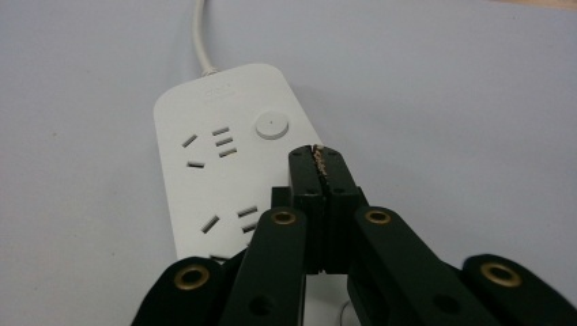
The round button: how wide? 0.014 metres
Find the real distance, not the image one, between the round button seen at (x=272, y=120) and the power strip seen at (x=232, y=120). 0.019 metres
